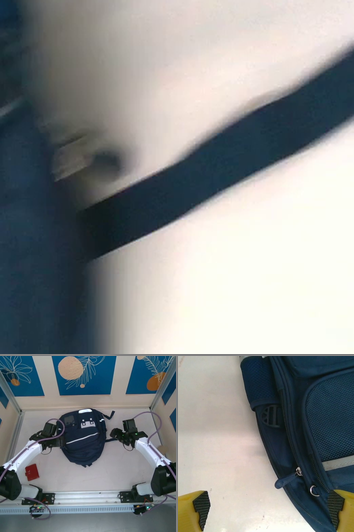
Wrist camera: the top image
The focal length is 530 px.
[INFO] the loose strap at (x=239, y=159) depth from viewpoint: 23.3 centimeters.
[INFO] camera range to the point at (x=342, y=346): 21.0 centimeters.
[INFO] spatial distance the point at (x=342, y=346) to the loose strap at (x=239, y=159): 8.6 centimeters.
